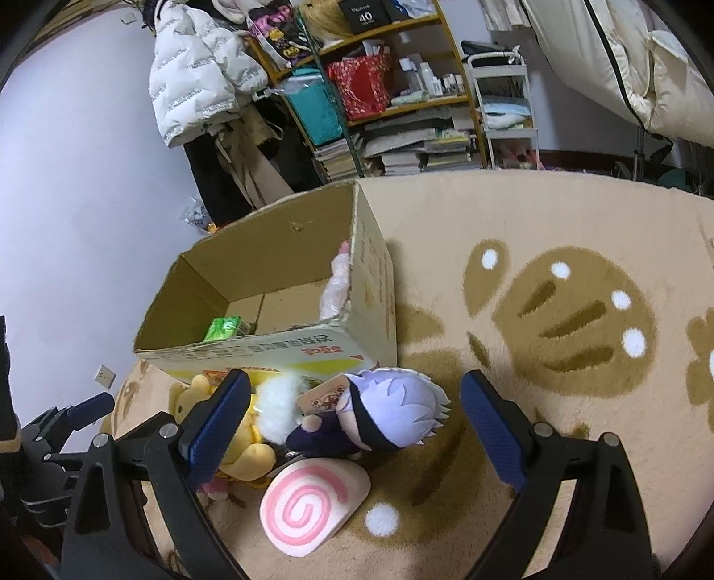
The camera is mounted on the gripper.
[INFO] farther from lens, the green tissue pack located at 222,329 or the white trolley located at 504,111: the white trolley
[INFO] farther from lens, the beige rug located at 557,290 or the pink swirl cushion located at 312,504: the beige rug
[INFO] farther from lens, the purple-haired doll located at 388,415 or the white fluffy toy located at 280,410: the white fluffy toy
[INFO] farther from lens, the point at 581,189 or the open cardboard box located at 285,352: the point at 581,189
[INFO] farther from lens, the point at 366,281 or the point at 515,163: the point at 515,163
